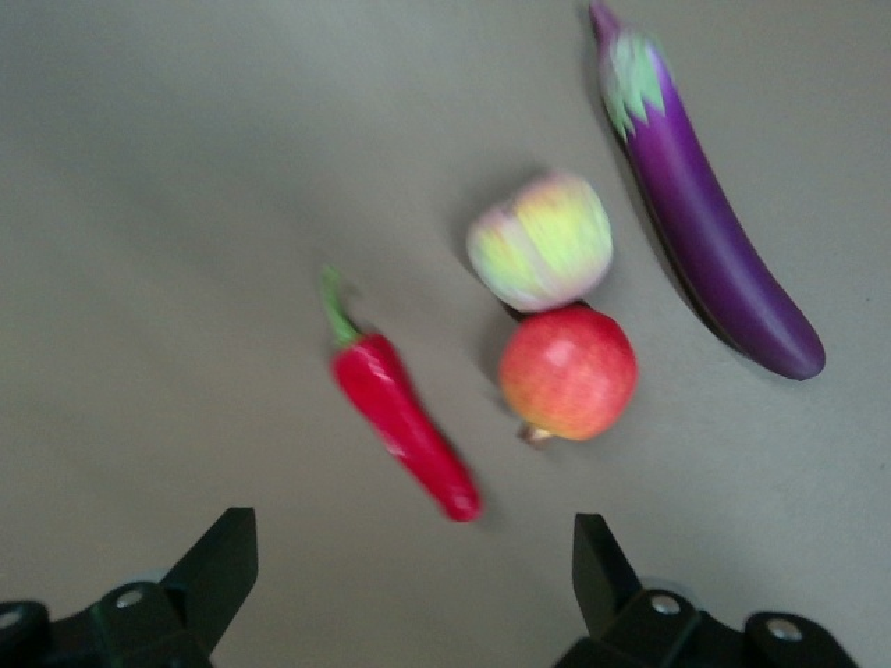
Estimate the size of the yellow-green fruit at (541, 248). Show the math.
Physical size ~ 7.4 cm
Edges: (486, 285), (603, 208)
Size in the image = sqrt((603 - 486)**2 + (285 - 208)**2) = 140 px
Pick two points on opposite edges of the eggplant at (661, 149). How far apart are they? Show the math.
Physical size ~ 23.6 cm
Edges: (593, 26), (787, 376)
Size in the image = sqrt((787 - 593)**2 + (376 - 26)**2) = 400 px
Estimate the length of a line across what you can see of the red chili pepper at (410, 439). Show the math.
Physical size ~ 17.6 cm
Edges: (324, 296), (459, 520)
Size in the image = sqrt((459 - 324)**2 + (520 - 296)**2) = 262 px
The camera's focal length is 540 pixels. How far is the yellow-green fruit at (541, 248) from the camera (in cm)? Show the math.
Distance = focal length * physical size / size in the image = 540 * 7.4 / 140 = 28.5 cm
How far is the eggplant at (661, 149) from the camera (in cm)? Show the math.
Distance = focal length * physical size / size in the image = 540 * 23.6 / 400 = 31.9 cm
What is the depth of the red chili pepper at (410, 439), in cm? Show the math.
Distance = focal length * physical size / size in the image = 540 * 17.6 / 262 = 36.3 cm
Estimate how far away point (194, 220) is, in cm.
36.8
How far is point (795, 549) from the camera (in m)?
0.361
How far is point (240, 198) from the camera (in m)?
0.362
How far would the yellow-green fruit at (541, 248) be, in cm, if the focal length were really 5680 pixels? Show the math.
Distance = focal length * physical size / size in the image = 5680 * 7.4 / 140 = 300.2 cm
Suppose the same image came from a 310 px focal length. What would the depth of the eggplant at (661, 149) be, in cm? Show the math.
Distance = focal length * physical size / size in the image = 310 * 23.6 / 400 = 18.3 cm
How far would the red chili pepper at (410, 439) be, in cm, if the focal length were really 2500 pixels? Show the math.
Distance = focal length * physical size / size in the image = 2500 * 17.6 / 262 = 167.9 cm
